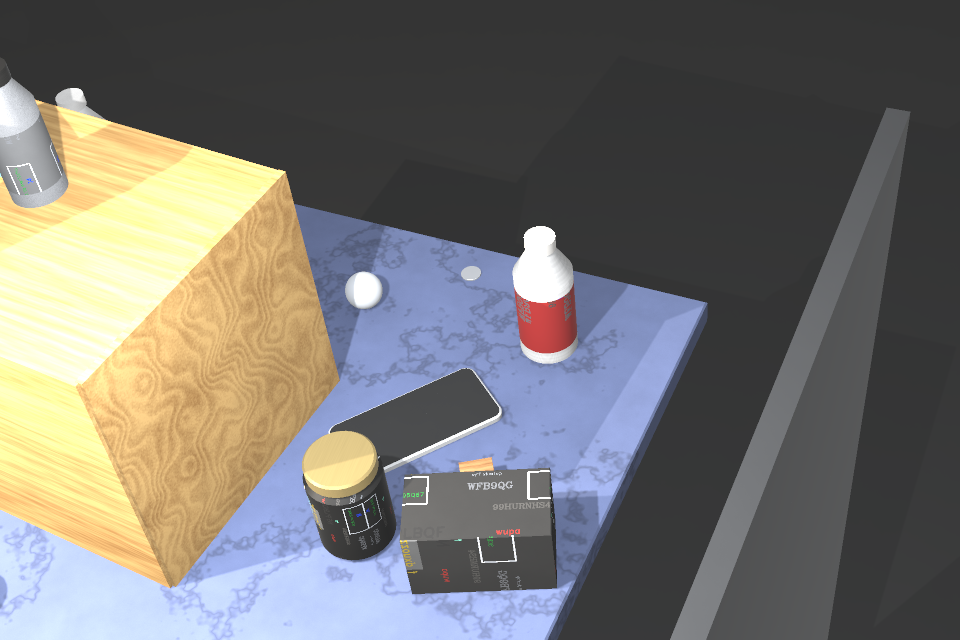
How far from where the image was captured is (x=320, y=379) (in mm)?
1324

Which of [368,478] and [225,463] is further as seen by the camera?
[225,463]

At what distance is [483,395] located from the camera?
131.5 cm

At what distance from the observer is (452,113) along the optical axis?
2833 millimetres

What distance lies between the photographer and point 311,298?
126.5cm

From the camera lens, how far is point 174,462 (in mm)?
1144

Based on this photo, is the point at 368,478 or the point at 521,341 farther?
the point at 521,341

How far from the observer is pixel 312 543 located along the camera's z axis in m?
1.22

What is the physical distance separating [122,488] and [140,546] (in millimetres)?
91

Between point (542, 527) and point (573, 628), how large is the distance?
0.87m

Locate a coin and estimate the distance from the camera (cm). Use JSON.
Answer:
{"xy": [471, 273], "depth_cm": 144.9}

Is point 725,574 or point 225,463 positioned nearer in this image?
point 725,574

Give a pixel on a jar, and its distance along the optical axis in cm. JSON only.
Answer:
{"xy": [348, 495], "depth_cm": 113.4}

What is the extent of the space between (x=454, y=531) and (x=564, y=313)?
28.3 cm

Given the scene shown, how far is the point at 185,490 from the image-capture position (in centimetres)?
117.0

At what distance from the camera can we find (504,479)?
1.15 meters

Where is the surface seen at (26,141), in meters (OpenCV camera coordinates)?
(-0.381, -0.150, 1.123)

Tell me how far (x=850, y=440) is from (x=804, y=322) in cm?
42.2

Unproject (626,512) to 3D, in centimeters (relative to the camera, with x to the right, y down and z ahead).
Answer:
(22.6, 29.7, 206.2)
